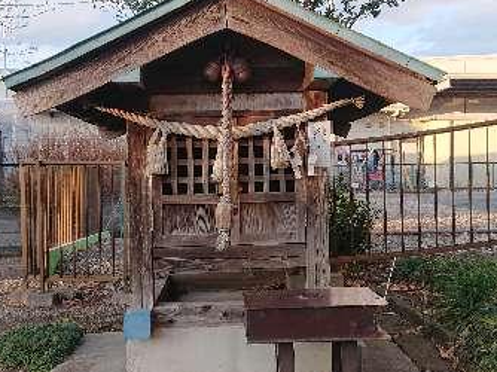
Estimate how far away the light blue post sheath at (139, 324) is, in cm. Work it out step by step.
Opposite edges: (137, 308), (137, 340)
Actual size ≈ 22.4 cm
Size in the image = 340 − 308 = 32 px
Focal length ≈ 750 px
Distance from the camera = focal length × actual size / size in the image = 750 × 22.4 / 32 = 525.0 cm
